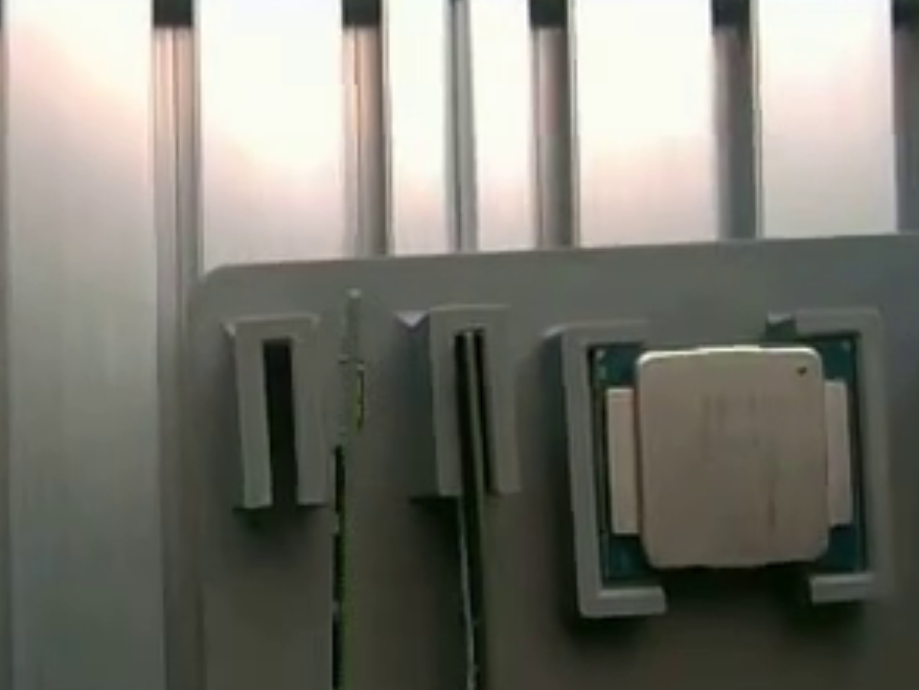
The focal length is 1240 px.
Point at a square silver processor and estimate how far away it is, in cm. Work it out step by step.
Position in the image: (732, 415)
Opposite edges: (727, 350), (738, 566)
Apparent size = sqrt((738 - 727)^2 + (566 - 350)^2) = 216 px
Real size: about 4.3 cm
Distance from the camera = focal length * real size / apparent size = 1240 * 4.3 / 216 = 24.7 cm
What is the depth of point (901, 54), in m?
0.270
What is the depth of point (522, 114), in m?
0.262
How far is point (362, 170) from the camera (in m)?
0.261
